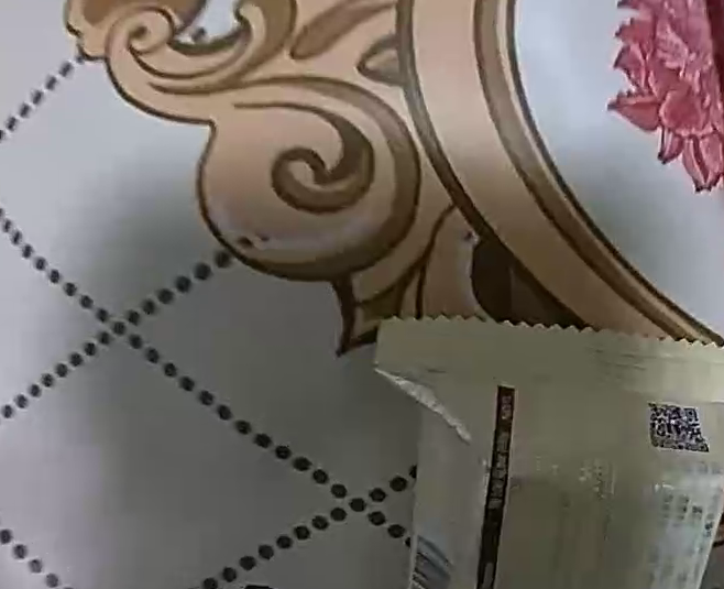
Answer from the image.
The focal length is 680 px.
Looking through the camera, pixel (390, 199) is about 11.9 centimeters away.
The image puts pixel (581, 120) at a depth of 10.9 centimeters.
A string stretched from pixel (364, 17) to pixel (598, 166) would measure 5.1 centimeters.
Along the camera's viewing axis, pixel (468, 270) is 11.6 centimeters out.
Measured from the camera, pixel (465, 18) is 11.3 centimeters away.
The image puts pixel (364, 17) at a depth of 11.7 centimeters.
